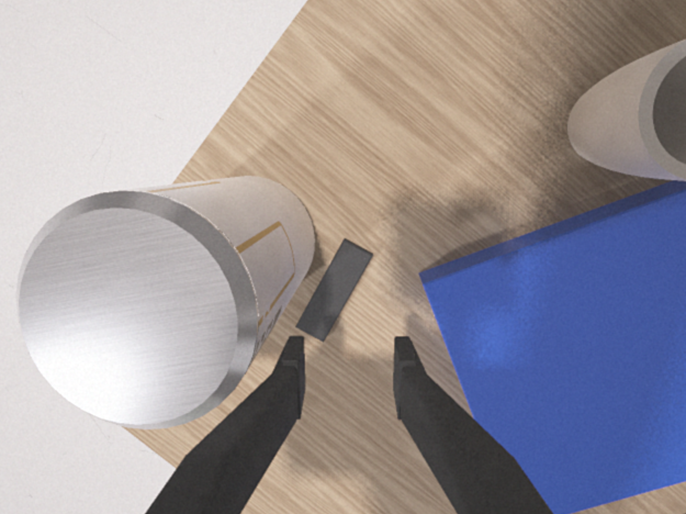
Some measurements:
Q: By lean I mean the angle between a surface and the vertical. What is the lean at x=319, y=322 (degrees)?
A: 90°
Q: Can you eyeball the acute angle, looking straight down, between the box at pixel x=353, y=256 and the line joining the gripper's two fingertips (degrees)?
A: 61°
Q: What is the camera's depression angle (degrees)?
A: 77°
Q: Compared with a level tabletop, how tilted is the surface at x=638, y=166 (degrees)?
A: 89°
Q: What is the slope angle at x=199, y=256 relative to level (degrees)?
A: 0°
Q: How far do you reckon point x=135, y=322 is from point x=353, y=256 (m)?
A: 0.13 meters
